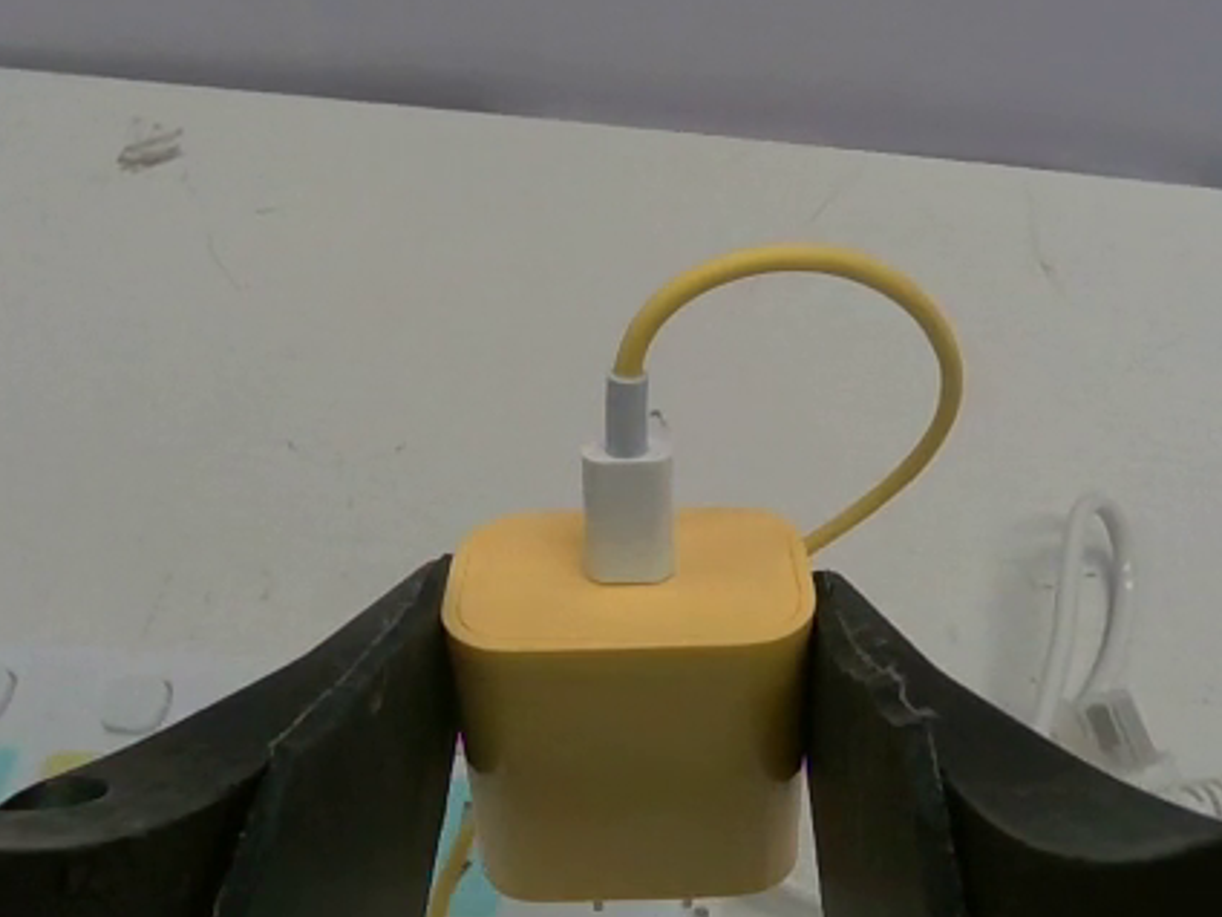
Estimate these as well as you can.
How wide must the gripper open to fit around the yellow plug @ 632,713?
roughly 1.5 inches
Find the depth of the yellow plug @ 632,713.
roughly 4.9 inches
